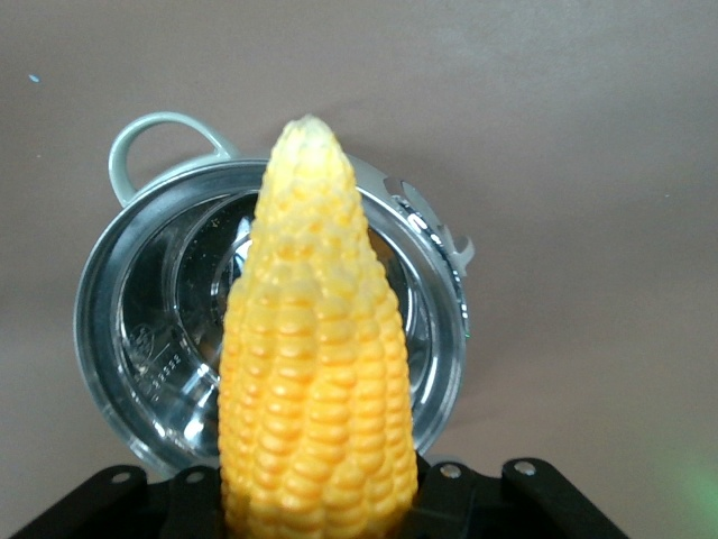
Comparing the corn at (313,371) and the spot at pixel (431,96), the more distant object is the spot at pixel (431,96).
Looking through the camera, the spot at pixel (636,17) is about 12.4 in away.
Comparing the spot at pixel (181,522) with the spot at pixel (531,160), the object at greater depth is the spot at pixel (531,160).
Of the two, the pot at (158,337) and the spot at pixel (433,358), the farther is the pot at (158,337).
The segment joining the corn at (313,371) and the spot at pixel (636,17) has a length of 14.6 in.
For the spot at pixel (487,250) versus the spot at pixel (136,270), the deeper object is the spot at pixel (487,250).
